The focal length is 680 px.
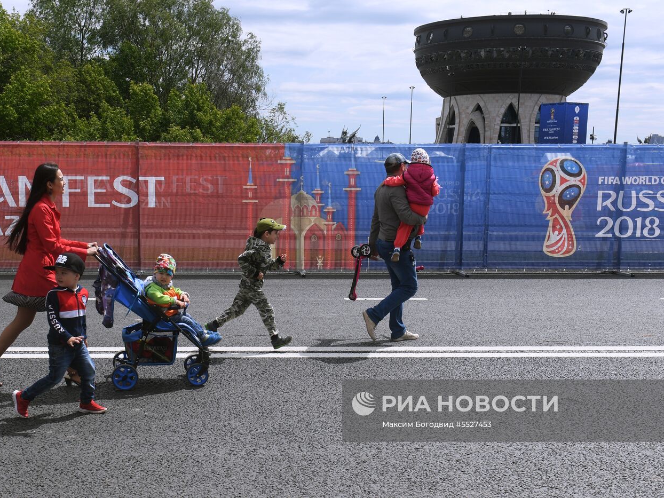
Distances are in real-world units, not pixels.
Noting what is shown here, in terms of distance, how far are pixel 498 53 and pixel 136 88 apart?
3853 centimetres

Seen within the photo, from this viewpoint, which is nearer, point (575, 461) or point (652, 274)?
point (575, 461)

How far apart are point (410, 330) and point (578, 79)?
6767 cm

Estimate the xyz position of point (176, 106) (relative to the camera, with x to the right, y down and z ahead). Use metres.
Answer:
(-8.61, -7.89, 37.63)

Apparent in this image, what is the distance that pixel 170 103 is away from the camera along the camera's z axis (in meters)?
38.2

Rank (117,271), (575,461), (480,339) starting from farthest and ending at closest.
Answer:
(480,339) > (117,271) > (575,461)

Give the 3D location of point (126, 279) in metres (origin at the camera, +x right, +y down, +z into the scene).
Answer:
(-1.52, 0.23, 5.05)

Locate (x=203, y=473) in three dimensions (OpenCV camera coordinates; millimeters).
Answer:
(-698, 1217, 3681)

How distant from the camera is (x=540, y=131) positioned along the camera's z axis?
47877mm

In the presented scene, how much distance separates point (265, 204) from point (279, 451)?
813 centimetres

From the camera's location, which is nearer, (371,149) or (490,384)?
(490,384)

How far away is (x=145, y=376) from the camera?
551 centimetres

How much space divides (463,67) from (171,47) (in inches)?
1141

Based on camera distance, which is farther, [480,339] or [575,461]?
[480,339]

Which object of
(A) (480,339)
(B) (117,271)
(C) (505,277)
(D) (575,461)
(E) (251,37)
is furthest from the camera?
(E) (251,37)

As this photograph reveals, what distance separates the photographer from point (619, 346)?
21.0 ft

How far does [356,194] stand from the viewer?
11.9 m

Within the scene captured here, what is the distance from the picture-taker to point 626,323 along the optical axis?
747 centimetres

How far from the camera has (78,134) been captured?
35421 millimetres

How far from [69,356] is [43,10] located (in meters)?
64.5

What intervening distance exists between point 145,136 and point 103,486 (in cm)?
3701

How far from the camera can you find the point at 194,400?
16.1 ft

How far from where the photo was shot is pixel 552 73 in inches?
2613
